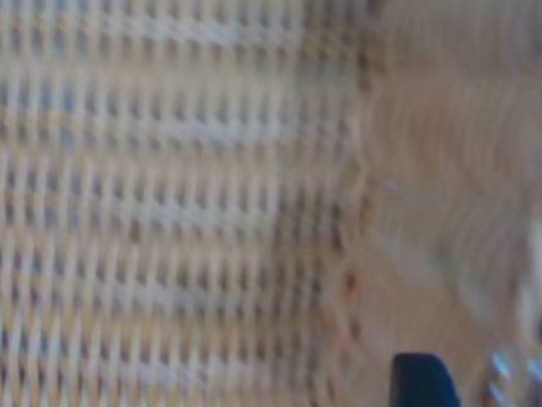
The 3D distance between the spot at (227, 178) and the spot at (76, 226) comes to 4.4 centimeters.
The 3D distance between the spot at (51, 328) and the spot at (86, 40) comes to 8.2 centimeters.
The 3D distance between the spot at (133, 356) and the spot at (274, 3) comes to 10.8 centimeters.
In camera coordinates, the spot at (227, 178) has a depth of 21.2 centimeters.
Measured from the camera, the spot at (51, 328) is 22.0 centimeters away.
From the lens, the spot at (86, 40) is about 20.5 centimeters away.
